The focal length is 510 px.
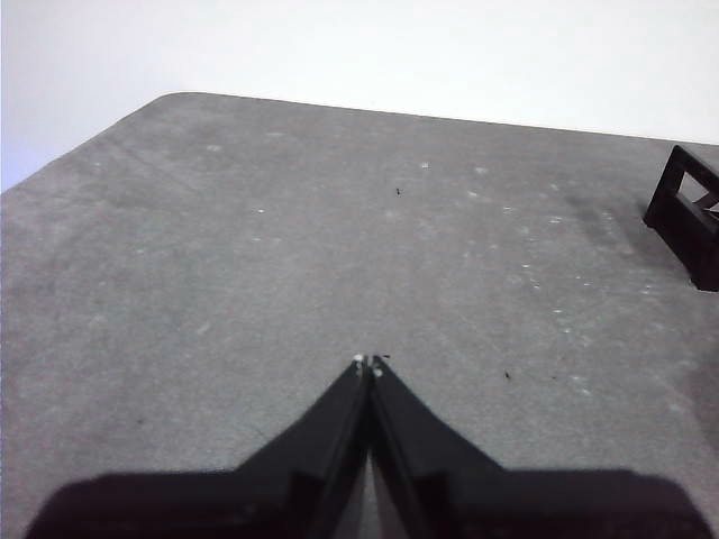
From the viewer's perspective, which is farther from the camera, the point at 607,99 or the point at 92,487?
the point at 607,99

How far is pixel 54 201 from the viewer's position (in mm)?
427

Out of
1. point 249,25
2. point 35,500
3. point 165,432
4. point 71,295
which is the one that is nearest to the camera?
point 35,500

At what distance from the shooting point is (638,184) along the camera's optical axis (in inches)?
22.92

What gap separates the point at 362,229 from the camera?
435mm

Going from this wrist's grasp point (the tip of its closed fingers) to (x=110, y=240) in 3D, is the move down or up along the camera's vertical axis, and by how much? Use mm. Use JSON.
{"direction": "up", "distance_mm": 49}

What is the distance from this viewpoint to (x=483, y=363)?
308mm

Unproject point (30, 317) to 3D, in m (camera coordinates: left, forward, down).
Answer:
(0.202, 0.307, 0.028)

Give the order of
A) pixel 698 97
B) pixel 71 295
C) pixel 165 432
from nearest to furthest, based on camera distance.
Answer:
pixel 165 432
pixel 71 295
pixel 698 97

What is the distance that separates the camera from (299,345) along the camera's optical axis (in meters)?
0.307

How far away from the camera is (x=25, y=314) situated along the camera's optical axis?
12.13 inches

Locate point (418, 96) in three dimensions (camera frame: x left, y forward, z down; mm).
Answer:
(-71, 718, -245)

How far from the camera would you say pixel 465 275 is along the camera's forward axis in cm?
38.8

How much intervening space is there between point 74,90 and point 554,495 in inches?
32.84

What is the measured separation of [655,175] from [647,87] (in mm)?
183

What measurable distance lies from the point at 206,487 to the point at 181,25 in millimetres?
745

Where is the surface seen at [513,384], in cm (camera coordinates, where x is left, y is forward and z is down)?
(-8.5, 29.6, 6.6)

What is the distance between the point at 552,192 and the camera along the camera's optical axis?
1.773 ft

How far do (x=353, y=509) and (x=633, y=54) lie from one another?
30.09 inches

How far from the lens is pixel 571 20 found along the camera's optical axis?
2.182ft

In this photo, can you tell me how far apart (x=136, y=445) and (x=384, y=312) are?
6.52 inches

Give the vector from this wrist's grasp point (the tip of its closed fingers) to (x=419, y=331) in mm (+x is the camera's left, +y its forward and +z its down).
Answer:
(-33, 195, 13)

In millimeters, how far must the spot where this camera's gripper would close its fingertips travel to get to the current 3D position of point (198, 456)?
145

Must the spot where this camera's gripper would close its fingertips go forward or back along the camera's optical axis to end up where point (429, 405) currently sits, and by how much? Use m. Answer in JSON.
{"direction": "forward", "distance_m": 0.144}

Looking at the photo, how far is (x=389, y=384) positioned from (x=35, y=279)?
31.9 cm

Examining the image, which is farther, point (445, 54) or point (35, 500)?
point (445, 54)

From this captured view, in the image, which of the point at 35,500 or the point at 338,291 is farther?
the point at 338,291
